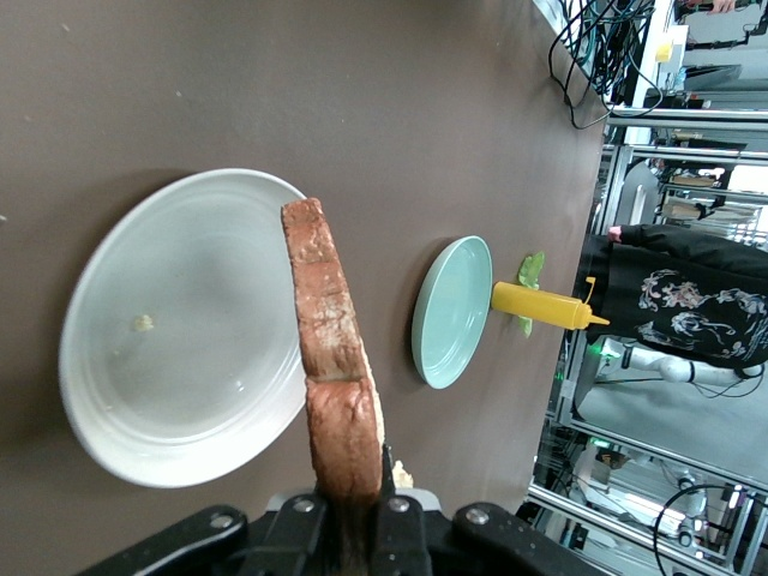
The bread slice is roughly 0.7 inches across.
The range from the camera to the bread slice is 4.6 inches.
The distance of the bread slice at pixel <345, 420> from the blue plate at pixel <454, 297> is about 20.0 inches.
